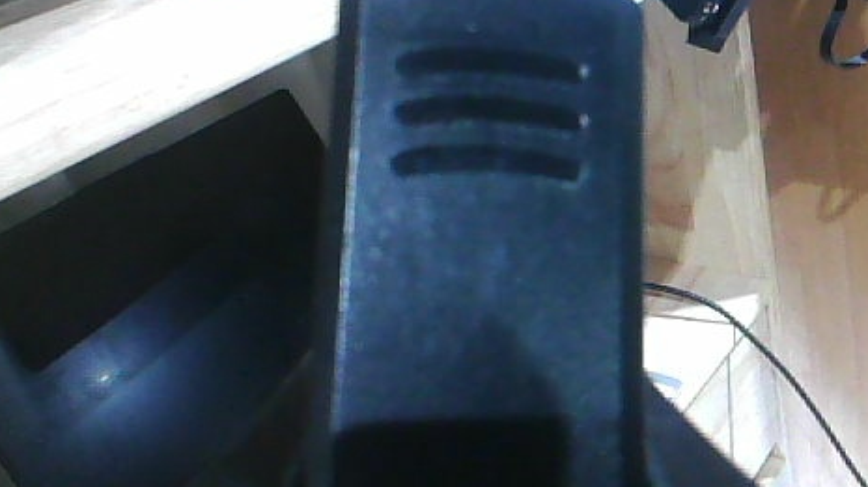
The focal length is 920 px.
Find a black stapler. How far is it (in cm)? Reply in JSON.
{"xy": [478, 200], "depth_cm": 8.8}
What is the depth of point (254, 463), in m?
0.082
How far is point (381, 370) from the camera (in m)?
0.078
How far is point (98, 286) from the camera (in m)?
0.617
